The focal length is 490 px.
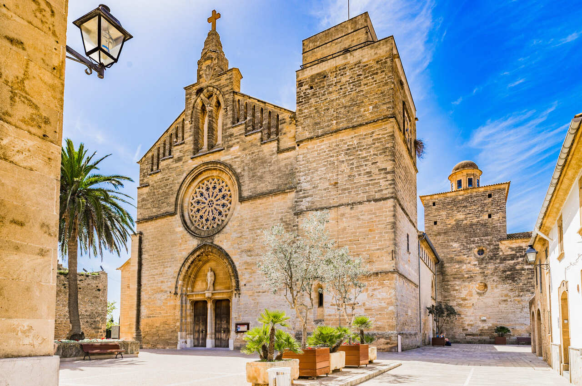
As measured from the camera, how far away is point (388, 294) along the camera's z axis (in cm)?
1738

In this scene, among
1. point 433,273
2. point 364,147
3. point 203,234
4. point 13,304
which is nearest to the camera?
point 13,304

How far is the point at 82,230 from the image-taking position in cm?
1852

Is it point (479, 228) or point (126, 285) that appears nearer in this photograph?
point (126, 285)

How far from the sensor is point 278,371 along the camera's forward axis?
775 cm

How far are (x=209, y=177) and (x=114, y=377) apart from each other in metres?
14.0

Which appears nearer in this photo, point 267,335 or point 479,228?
point 267,335

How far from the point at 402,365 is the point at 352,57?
12535 millimetres

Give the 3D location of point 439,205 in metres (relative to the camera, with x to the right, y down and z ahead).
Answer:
(10.81, 0.94, 35.28)

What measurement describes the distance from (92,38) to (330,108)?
53.0 ft

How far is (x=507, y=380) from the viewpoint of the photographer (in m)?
10.4

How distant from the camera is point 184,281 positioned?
22.8 m

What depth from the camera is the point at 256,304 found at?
20.2 m

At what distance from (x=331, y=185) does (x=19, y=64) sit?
16.1m

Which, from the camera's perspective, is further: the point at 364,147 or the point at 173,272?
the point at 173,272

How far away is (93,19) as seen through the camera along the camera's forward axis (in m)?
4.75

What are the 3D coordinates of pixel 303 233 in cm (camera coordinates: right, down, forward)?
(52, 162, 1936)

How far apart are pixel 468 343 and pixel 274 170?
1844cm

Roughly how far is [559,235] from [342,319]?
28.1 feet

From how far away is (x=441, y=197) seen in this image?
35344 millimetres

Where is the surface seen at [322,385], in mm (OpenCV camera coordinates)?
(551, 3407, 8602)

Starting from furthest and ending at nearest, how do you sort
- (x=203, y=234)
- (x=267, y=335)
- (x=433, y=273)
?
1. (x=433, y=273)
2. (x=203, y=234)
3. (x=267, y=335)

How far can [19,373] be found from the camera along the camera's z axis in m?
3.46
